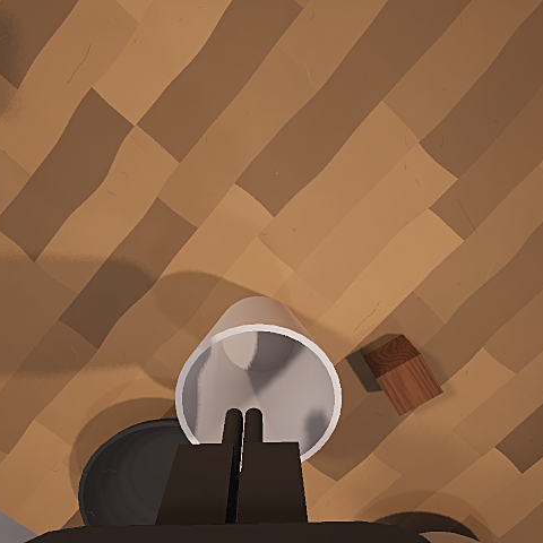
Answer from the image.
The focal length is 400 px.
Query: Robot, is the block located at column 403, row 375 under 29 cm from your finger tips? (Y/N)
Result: Y
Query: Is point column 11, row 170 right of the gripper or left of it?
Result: Left
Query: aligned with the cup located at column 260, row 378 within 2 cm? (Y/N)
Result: N
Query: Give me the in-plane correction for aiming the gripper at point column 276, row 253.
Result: Right 1 cm and up 4 cm
